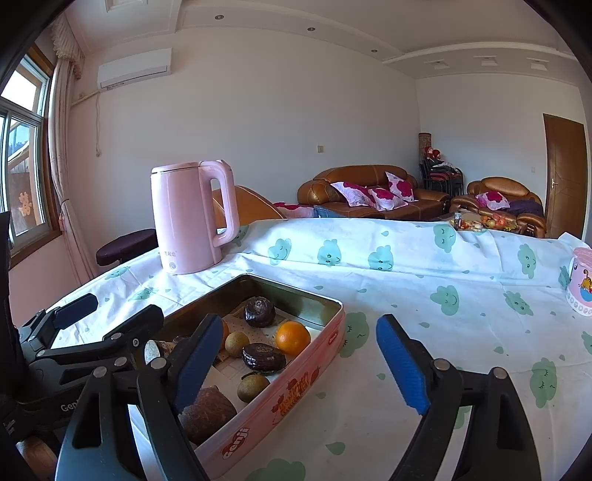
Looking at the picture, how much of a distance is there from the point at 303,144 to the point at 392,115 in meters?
1.952

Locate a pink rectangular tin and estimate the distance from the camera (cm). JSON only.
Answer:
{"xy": [317, 371], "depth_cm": 18.0}

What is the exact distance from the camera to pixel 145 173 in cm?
170.8

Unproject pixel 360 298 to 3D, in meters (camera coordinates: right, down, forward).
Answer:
(0.082, 0.058, 0.293)

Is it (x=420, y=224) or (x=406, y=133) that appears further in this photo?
(x=406, y=133)

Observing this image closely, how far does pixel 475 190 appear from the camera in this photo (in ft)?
8.705

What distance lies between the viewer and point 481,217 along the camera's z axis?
1478 millimetres

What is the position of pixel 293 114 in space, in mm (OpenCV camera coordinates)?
(-61, -1635, 2294)

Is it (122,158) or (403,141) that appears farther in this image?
(403,141)

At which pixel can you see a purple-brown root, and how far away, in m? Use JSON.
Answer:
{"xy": [207, 413], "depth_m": 0.109}

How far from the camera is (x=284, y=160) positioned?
2412 millimetres

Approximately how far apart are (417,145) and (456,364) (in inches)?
179.32

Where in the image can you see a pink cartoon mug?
(581, 281)

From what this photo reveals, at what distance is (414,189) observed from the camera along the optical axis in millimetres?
3012

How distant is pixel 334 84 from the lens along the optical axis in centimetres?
241.6

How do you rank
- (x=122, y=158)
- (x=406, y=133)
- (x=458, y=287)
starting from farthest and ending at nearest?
1. (x=406, y=133)
2. (x=122, y=158)
3. (x=458, y=287)

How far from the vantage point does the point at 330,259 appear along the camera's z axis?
402 mm

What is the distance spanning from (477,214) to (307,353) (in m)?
3.243

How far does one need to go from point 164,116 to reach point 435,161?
393.0cm

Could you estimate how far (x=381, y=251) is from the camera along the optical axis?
0.366 m

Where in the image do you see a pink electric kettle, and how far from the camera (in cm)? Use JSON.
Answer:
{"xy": [192, 216], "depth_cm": 39.5}
